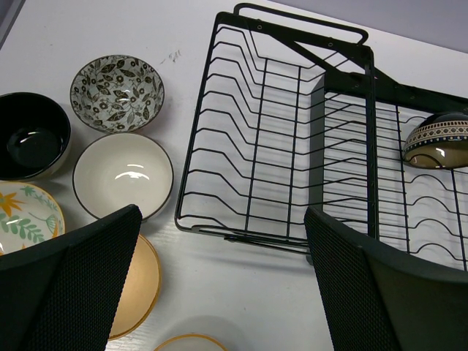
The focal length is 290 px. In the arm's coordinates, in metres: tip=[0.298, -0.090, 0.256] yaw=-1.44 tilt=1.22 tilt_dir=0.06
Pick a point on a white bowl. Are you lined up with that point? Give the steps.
White bowl: pixel (124, 168)
Spot straight below the gripper: (194, 249)
Gap right in the image ~ -0.101 m
Gap up in the image ~ 0.105 m
Image right, in the arm's axes = (cos(yaw), sin(yaw)) = (cos(-1.44), sin(-1.44)) = (0.130, -0.991)
Image up, in the arm's axes = (-sin(yaw), cos(yaw)) = (0.991, 0.130)
Move = gap right * image right + gap up * image up = -0.101 * (0.130, -0.991) + 0.105 * (0.991, 0.130) = (0.091, 0.114) m
New position = tip + move = (0.298, -0.090) + (0.091, 0.114) = (0.389, 0.024) m
Length of the move = sqrt(0.091**2 + 0.114**2) = 0.146 m
Lined up (within 0.02 m)? 0.146 >= 0.02, so no
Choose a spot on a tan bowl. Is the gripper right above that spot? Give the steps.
Tan bowl: pixel (140, 292)
Spot straight below the gripper: (194, 249)
Gap right in the image ~ -0.061 m
Gap up in the image ~ -0.052 m
Image right, in the arm's axes = (cos(yaw), sin(yaw)) = (cos(-1.44), sin(-1.44)) = (0.130, -0.991)
Image up, in the arm's axes = (-sin(yaw), cos(yaw)) = (0.991, 0.130)
Move = gap right * image right + gap up * image up = -0.061 * (0.130, -0.991) + (-0.052) * (0.991, 0.130) = (-0.059, 0.054) m
New position = tip + move = (0.298, -0.090) + (-0.059, 0.054) = (0.239, -0.036) m
Length of the move = sqrt((-0.059)**2 + 0.054**2) = 0.080 m
Lined up (within 0.02 m)? 0.080 >= 0.02, so no
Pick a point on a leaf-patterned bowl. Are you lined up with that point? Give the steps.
Leaf-patterned bowl: pixel (118, 91)
Spot straight below the gripper: (194, 249)
Gap right in the image ~ -0.124 m
Gap up in the image ~ 0.222 m
Image right, in the arm's axes = (cos(yaw), sin(yaw)) = (cos(-1.44), sin(-1.44)) = (0.130, -0.991)
Image up, in the arm's axes = (-sin(yaw), cos(yaw)) = (0.991, 0.130)
Move = gap right * image right + gap up * image up = -0.124 * (0.130, -0.991) + 0.222 * (0.991, 0.130) = (0.204, 0.152) m
New position = tip + move = (0.298, -0.090) + (0.204, 0.152) = (0.502, 0.062) m
Length of the move = sqrt(0.204**2 + 0.152**2) = 0.254 m
Lined up (within 0.02 m)? 0.254 >= 0.02, so no
